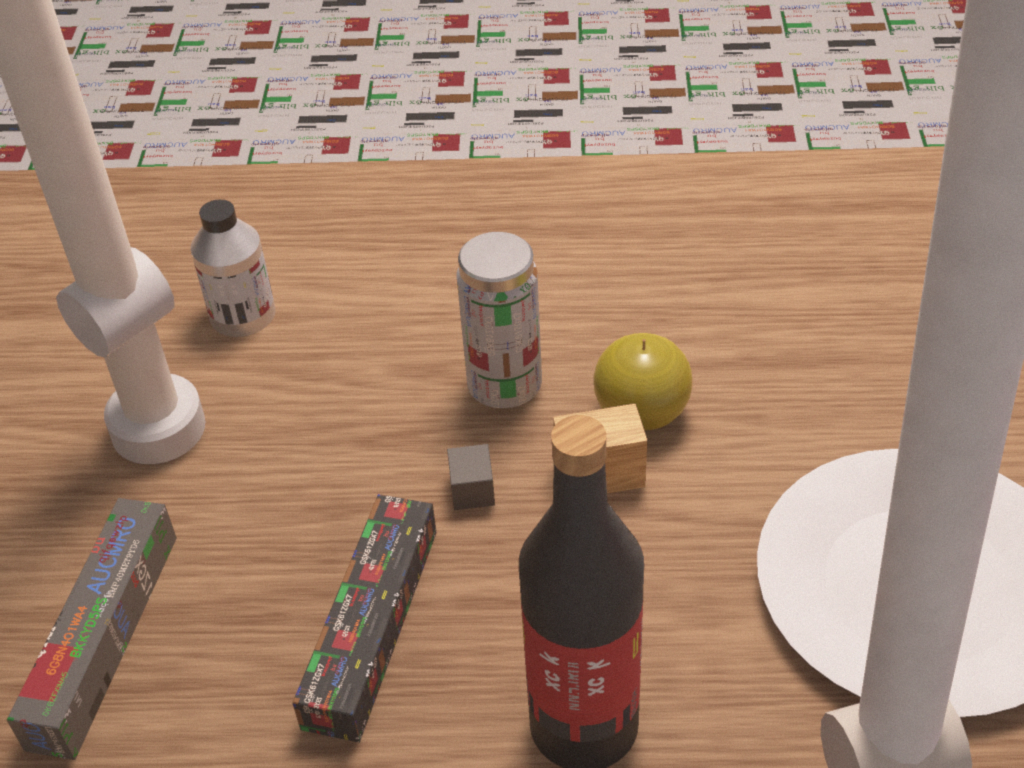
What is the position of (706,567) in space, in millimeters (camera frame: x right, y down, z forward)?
(147, 139, 1079)

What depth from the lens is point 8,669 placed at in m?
1.04

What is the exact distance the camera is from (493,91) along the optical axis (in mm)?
2862

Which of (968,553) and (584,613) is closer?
(968,553)

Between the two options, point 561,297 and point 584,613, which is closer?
point 584,613

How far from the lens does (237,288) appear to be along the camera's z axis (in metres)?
1.24

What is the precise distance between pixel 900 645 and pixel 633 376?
1.490ft

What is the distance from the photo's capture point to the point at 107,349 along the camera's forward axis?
3.517ft

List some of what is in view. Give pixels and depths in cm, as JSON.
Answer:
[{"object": "bottle", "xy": [232, 272], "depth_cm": 122.4}, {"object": "block", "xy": [471, 477], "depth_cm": 110.9}]

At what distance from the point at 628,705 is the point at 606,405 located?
0.956 ft

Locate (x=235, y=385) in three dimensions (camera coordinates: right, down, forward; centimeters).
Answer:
(-24.0, 0.1, 123.6)

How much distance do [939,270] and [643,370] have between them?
56.8cm

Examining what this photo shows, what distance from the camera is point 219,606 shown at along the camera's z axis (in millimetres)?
1075

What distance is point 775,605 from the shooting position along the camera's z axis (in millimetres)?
1032

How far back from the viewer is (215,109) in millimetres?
2864

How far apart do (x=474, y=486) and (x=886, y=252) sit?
474mm

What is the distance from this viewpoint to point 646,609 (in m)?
1.05

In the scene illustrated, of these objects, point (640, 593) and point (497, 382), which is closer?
point (640, 593)
